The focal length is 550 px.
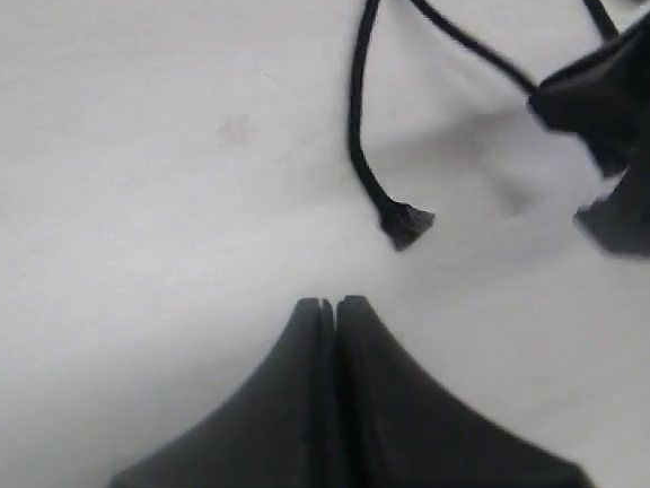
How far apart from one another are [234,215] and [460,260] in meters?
0.118

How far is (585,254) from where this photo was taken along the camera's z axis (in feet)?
0.999

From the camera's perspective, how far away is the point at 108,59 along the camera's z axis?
261 mm

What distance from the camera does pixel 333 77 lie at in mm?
286

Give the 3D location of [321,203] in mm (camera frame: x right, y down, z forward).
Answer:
(-2, -20, 274)

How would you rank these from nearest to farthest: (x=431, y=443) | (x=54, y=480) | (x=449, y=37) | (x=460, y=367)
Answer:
(x=431, y=443)
(x=54, y=480)
(x=460, y=367)
(x=449, y=37)

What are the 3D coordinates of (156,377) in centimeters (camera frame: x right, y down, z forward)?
(-7.2, 5.7, 24.4)

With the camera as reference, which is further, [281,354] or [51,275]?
[51,275]

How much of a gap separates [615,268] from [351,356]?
26.7 centimetres

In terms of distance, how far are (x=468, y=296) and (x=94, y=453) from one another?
18.4cm

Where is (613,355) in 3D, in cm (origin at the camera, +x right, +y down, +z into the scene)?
(15.3, 5.9, 29.9)

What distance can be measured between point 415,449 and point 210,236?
20.7 centimetres

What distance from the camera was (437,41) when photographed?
0.305m

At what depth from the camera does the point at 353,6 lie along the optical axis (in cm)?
29.6

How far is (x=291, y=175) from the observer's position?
0.893ft

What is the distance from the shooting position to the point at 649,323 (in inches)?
12.10

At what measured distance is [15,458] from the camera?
227 millimetres

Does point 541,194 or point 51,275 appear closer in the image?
point 51,275

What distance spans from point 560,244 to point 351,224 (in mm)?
118

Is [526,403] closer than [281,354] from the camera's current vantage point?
No

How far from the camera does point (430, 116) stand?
0.970 ft

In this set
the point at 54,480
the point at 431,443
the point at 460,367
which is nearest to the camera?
the point at 431,443

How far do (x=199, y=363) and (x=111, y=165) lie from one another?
0.097 metres
